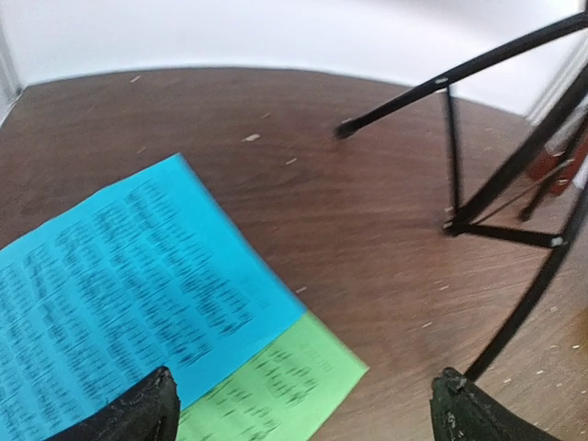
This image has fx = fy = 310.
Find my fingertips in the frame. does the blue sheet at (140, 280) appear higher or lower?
The blue sheet at (140, 280) is higher in the frame.
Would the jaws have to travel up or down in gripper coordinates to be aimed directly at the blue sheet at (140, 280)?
Move down.
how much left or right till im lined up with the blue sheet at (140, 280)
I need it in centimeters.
Approximately 13.4 centimetres left.
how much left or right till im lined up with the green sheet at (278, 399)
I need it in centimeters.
Approximately 1.9 centimetres left.
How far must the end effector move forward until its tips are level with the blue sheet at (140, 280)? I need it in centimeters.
12.5 centimetres forward.
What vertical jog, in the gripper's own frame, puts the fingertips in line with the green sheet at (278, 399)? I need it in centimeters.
It's 10.9 centimetres down in the gripper's frame.
